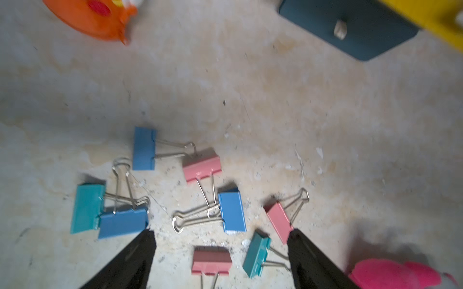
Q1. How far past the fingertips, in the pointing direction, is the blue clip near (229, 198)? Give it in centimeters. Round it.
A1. Approximately 10cm.

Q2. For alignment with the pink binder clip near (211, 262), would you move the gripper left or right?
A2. The pink binder clip near (211, 262)? left.

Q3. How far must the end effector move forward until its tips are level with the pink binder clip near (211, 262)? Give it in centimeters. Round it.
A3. Around 6cm to go.

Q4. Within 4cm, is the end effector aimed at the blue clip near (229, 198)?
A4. no

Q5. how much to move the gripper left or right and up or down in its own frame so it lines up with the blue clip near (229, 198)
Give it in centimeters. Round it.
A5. Move 1cm right and 7cm down.

